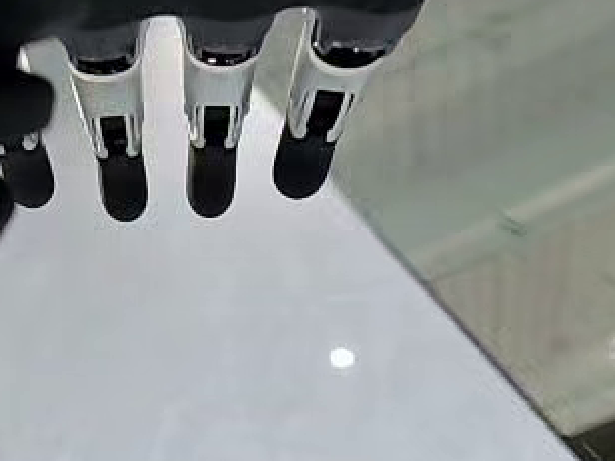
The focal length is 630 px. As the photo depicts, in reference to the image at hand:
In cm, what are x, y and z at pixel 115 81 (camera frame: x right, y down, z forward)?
(-4.7, -3.7, 15.9)

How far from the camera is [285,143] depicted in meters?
0.179

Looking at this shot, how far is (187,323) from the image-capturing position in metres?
0.797

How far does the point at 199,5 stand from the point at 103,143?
0.285 feet

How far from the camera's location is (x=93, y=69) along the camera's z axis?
153 mm

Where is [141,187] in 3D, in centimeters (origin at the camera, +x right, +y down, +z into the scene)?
(-5.3, -1.5, 20.3)

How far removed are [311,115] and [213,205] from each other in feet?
0.213

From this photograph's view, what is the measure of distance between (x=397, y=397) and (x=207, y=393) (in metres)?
0.207

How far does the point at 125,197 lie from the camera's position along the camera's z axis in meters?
0.199

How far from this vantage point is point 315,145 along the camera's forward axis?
176 millimetres

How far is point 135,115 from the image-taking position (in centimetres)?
17.9

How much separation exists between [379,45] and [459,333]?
675mm

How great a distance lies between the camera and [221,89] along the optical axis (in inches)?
6.75

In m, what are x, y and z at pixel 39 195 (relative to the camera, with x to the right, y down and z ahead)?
(-0.079, -0.012, 0.183)

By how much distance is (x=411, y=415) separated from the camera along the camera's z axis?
678mm

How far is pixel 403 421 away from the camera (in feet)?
2.209
